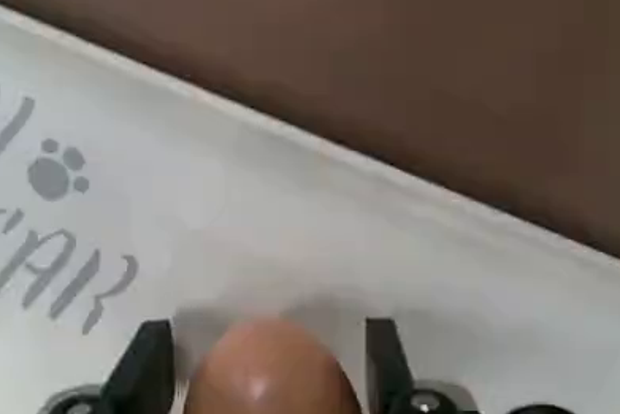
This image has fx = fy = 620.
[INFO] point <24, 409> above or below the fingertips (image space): Below
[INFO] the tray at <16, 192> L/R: Left
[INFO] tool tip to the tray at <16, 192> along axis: 9 mm
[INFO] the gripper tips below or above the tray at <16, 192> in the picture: Below
